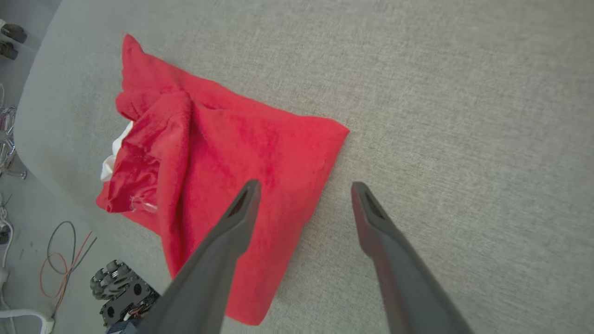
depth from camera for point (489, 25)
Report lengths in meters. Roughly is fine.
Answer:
About 0.15 m
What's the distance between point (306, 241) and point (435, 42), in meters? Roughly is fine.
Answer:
About 0.17 m
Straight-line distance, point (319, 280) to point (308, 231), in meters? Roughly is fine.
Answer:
About 0.04 m
